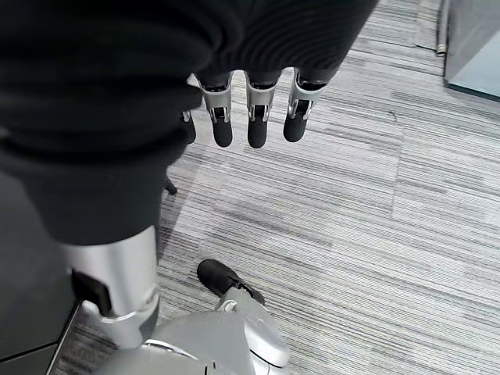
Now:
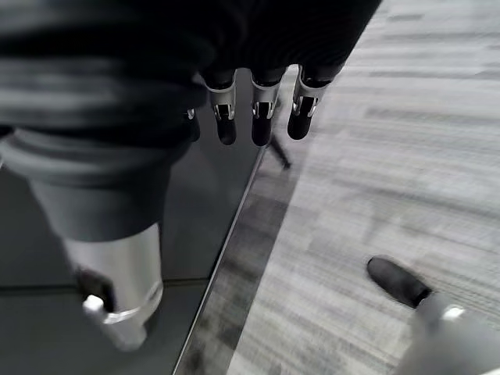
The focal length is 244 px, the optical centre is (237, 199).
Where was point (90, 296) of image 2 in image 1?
on the gripper
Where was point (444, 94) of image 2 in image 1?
[302, 141]
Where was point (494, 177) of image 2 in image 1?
[331, 211]
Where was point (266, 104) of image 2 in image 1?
on the gripper
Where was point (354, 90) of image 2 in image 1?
[236, 125]
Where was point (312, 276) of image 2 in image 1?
[191, 303]
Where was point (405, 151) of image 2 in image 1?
[272, 185]
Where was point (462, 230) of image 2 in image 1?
[310, 253]
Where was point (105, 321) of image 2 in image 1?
on the gripper
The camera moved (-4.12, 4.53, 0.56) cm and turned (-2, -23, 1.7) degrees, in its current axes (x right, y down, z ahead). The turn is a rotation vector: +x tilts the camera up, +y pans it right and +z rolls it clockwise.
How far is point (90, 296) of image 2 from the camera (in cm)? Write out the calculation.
Same point in image 1: it moves with the camera, so can't triangulate
Depth ≈ 8.3 cm
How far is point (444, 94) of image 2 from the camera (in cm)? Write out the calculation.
Same point in image 1: (302, 141)
Lens distortion: small
Corrected for the turn = (302, 141) rotated by (2, 23, -1.7) degrees = (426, 114)
Disparity in y = 114 - 94 = 20 px
Pixels from centre = 114 - 199 = -85 px
Depth = (focal length * move down - pixels from centre * move ahead) / disparity = (244 * 4.53 - (-85) * 0.56) / 20 = (1105.32 - (-47.6)) / 20 = 1152.92 / 20 = 57.6 cm
